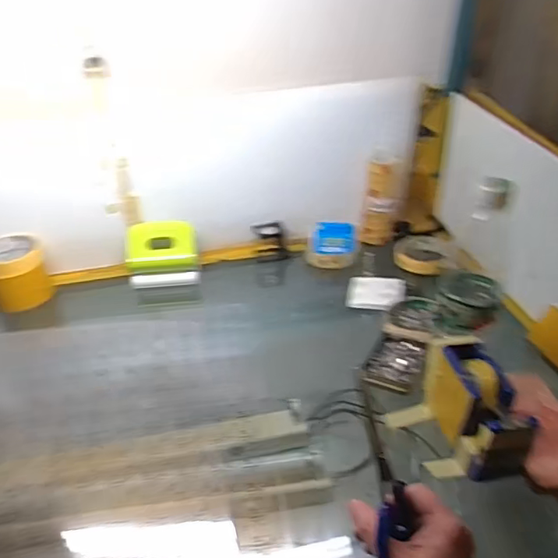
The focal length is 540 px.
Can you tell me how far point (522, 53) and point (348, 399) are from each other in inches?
26.03

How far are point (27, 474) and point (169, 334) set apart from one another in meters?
0.238

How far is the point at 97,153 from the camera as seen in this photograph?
0.887 meters

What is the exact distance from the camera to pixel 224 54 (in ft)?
3.051

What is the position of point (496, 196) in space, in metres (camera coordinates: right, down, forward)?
(0.201, -0.070, 0.526)

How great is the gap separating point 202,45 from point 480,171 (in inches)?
18.62

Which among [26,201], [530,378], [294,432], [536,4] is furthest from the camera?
[536,4]

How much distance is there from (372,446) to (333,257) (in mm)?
299

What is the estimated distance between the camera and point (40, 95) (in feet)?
2.799

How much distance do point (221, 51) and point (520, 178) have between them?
0.500 m

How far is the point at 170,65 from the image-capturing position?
92.6 centimetres

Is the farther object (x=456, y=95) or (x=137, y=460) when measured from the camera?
(x=456, y=95)

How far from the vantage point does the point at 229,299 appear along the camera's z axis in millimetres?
957

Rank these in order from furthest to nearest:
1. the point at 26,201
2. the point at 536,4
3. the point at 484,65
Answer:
the point at 484,65, the point at 536,4, the point at 26,201

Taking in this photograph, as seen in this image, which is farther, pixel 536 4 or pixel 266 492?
pixel 536 4

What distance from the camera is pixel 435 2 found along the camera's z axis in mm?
857

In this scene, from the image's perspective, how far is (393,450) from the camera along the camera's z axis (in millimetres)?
801

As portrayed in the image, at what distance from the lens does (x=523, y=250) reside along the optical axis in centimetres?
73.5

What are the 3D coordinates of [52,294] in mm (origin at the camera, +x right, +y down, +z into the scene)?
(-347, 29, 825)

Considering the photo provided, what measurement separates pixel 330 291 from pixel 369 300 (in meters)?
0.154

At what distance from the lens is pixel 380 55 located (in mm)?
916

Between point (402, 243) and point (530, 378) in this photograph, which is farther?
point (402, 243)

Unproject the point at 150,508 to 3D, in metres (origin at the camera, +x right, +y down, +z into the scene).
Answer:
(-0.120, 0.216, 0.473)
